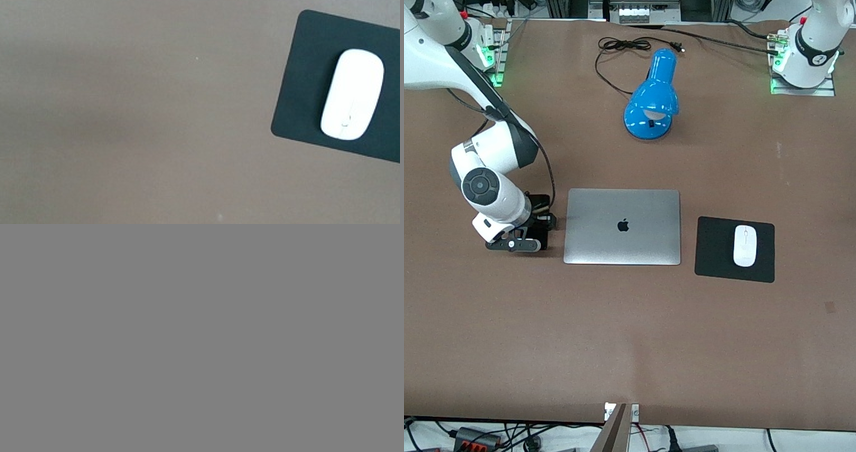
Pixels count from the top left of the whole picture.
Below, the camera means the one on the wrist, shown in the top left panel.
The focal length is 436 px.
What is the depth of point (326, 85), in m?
0.538
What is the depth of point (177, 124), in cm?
55.9
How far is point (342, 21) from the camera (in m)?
0.524
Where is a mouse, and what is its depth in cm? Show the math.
Location: (352, 94)
Endpoints: (340, 140), (366, 50)
Apparent span = sqrt((366 - 340)^2 + (140 - 50)^2) = 94 px
True span: about 11.2 cm
Distance from the camera = focal length * true span / apparent span = 436 * 11.2 / 94 = 51.9 cm
